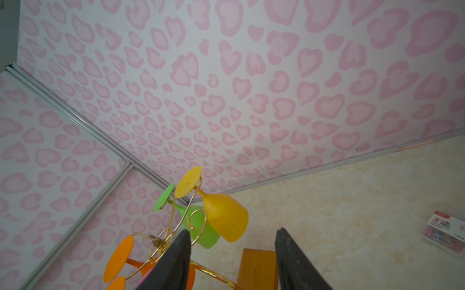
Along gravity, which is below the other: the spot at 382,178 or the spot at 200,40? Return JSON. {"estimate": "spot at 382,178"}
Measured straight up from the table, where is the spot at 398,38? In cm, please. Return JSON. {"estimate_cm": 26.0}
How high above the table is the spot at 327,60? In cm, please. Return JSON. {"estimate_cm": 29.5}
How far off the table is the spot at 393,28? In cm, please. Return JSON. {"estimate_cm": 28.5}
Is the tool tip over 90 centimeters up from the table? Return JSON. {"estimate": false}
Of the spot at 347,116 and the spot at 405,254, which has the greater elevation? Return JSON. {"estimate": "spot at 347,116"}
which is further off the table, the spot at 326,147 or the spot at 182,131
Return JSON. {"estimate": "spot at 182,131"}
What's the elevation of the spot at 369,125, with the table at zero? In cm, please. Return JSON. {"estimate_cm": 7.9}
